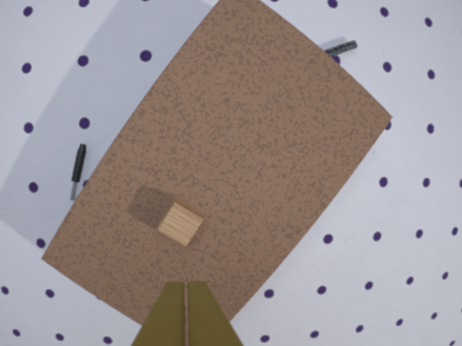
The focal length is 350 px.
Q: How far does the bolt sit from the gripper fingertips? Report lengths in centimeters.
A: 24.6 cm.
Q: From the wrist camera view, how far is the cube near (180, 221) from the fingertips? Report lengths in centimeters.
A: 8.2 cm.
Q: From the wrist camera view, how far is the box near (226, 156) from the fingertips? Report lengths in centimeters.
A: 11.3 cm.
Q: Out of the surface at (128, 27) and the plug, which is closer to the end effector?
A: The plug.
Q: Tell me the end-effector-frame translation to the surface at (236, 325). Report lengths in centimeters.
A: Right: 5.0 cm, down: 13.4 cm, forward: 17.6 cm.
